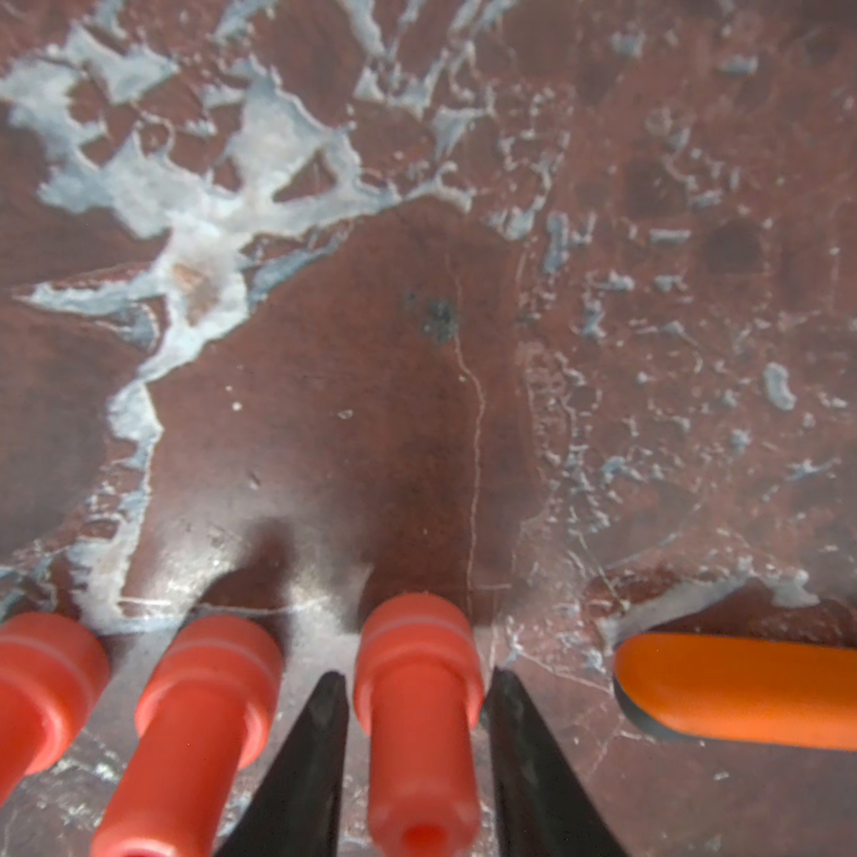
> Left or right: where is the handle @ (x=763, y=691) relative to the jaws?
right
> I'd like to know the vertical offset, gripper frame, from my fingers' line to the handle @ (x=763, y=691).
0.1 cm up
